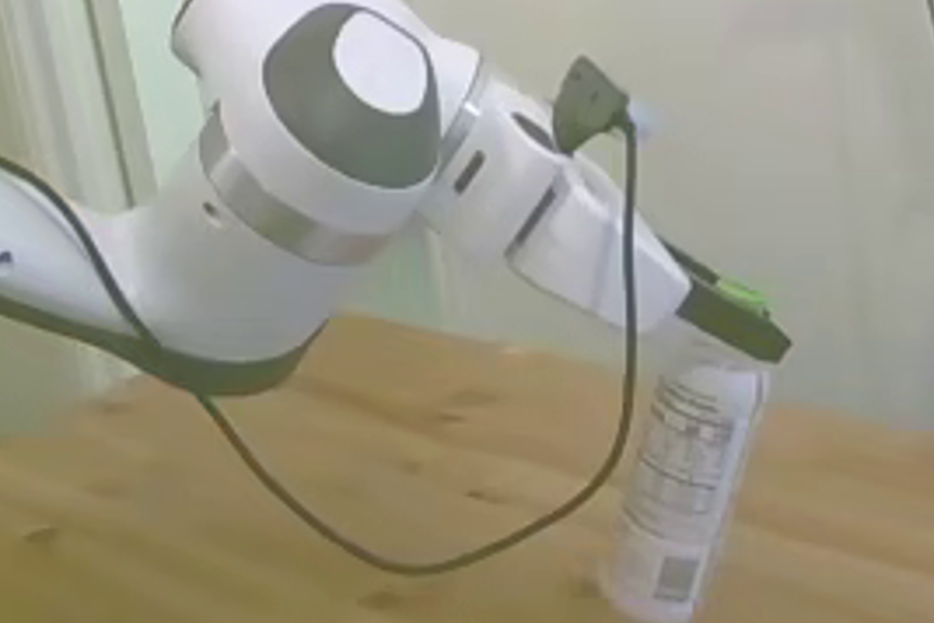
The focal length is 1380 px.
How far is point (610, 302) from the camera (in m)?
0.63
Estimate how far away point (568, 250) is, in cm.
62.4
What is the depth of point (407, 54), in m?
0.61
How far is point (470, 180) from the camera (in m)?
0.64
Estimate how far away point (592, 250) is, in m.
0.62
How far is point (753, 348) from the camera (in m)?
0.73
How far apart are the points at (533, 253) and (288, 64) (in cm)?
14.4
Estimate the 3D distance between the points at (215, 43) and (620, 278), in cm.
21.0
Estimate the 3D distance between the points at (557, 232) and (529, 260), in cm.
1.8
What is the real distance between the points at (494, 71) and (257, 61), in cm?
14.5
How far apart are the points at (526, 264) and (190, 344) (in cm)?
15.2
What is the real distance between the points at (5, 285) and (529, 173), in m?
0.23
